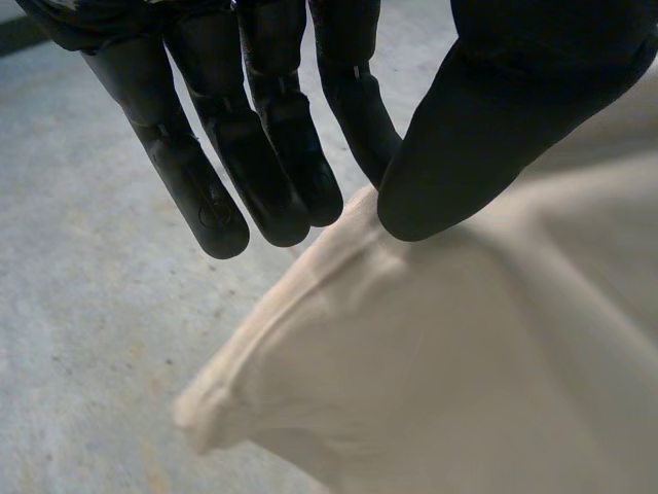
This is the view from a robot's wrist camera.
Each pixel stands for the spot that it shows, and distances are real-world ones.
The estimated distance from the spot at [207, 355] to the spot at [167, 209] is 0.319 meters.
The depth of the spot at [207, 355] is 0.644 meters.
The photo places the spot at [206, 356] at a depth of 0.644 meters.
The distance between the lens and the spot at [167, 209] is 0.798 meters.
